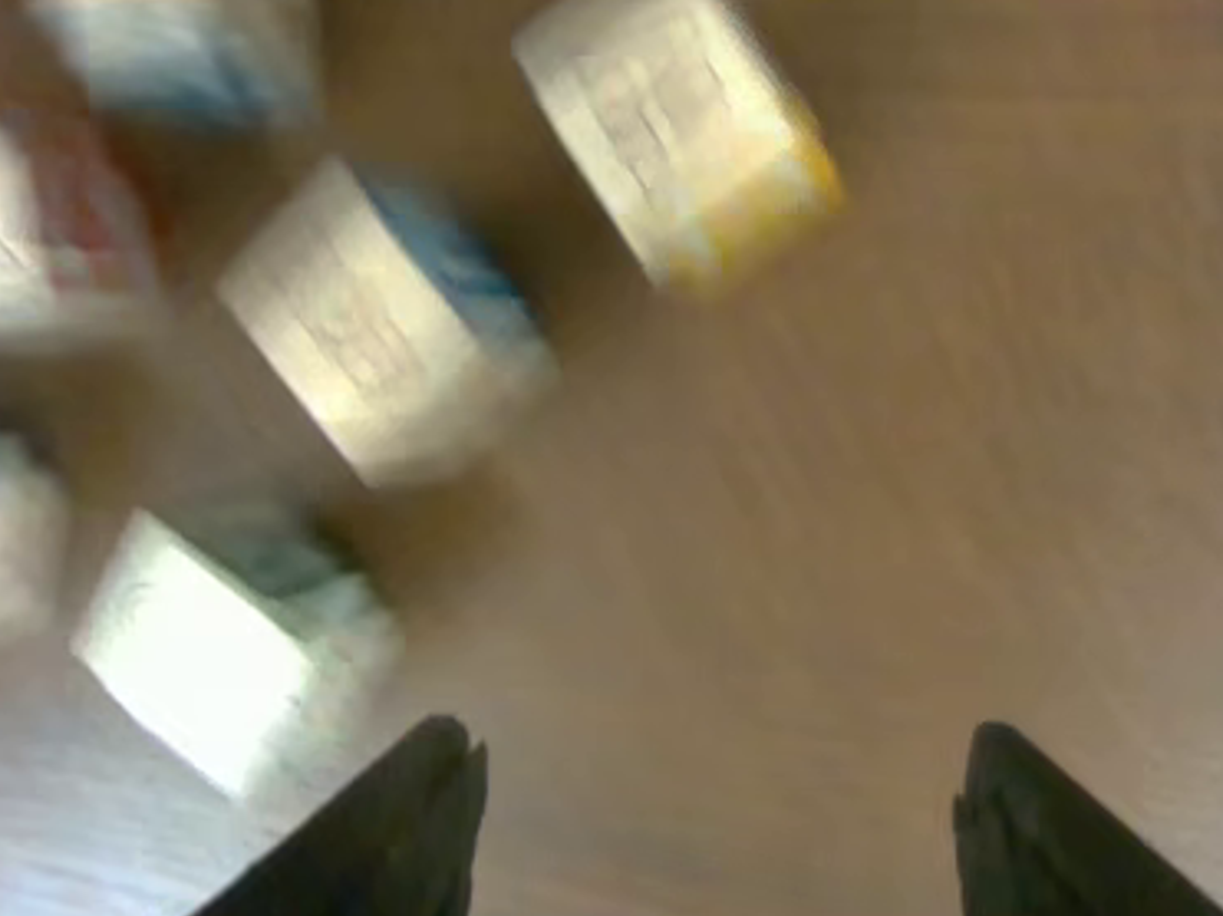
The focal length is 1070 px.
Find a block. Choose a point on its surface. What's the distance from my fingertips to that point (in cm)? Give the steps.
Where the fingertips would meet: pixel (710, 776), depth: about 9.5 cm
Block: pixel (680, 120), depth: about 14.9 cm
Ahead = object depth - fingertip depth = 14.9 - 9.5 = 5.4 cm
Right of the fingertips: about -0.4 cm
Down from the fingertips: about -7.2 cm
Distance = sqrt(ahead^2 + right^2 + down^2) = sqrt(5.4^2 + (-0.4)^2 + (-7.2)^2) = 9.0 cm
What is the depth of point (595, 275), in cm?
18.6
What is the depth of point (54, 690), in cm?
22.0
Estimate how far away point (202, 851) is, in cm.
21.2
